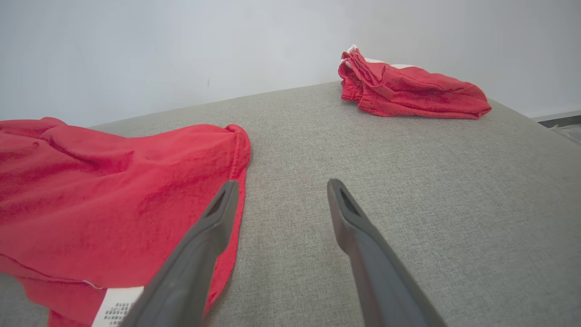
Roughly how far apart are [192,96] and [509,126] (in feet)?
2.040

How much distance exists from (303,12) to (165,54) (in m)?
0.334

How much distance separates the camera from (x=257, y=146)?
0.856 feet

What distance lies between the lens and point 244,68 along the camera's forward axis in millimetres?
553

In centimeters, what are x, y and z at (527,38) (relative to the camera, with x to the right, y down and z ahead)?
(64.9, -33.6, 56.7)

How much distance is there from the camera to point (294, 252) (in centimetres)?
16.3

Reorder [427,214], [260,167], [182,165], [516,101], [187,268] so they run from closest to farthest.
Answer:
1. [187,268]
2. [427,214]
3. [182,165]
4. [260,167]
5. [516,101]

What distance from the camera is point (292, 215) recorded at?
0.185 metres

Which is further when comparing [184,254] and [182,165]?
[182,165]

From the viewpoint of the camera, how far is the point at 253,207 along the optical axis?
0.639 ft

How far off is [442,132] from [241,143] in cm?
22.2

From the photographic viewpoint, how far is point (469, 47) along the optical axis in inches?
22.58

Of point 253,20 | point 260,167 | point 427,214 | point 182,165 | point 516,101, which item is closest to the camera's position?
point 427,214

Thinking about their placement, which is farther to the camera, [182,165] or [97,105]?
[97,105]

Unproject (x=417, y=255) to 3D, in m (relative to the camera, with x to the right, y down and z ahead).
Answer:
(0.088, 0.065, 0.152)

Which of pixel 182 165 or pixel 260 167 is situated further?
pixel 260 167

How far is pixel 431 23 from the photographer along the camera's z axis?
0.531 m

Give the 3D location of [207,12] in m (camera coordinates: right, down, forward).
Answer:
(-0.178, -0.323, 0.477)

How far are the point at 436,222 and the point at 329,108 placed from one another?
8.08 inches

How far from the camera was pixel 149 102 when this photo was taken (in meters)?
0.576

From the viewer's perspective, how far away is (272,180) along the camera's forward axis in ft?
0.711

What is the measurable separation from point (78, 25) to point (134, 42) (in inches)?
4.58

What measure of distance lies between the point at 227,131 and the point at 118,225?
14.1cm
